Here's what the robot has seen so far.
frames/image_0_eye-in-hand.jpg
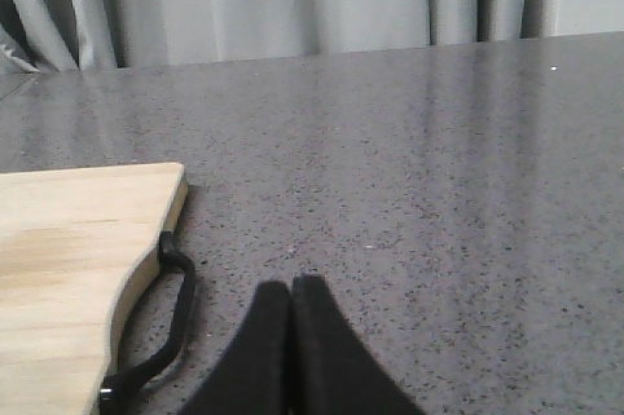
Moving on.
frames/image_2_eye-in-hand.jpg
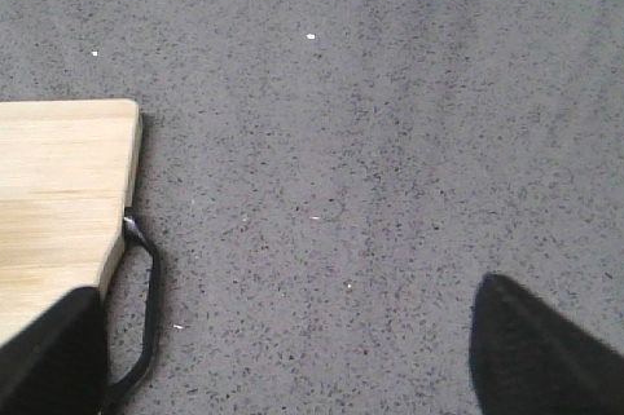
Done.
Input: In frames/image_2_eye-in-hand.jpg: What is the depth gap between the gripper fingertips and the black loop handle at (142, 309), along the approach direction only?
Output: The approach depth from the fingertips to the black loop handle at (142, 309) is about 16.9 centimetres.
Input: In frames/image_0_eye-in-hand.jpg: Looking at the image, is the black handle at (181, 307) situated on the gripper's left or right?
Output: To line up with the black handle at (181, 307), the gripper must shift left.
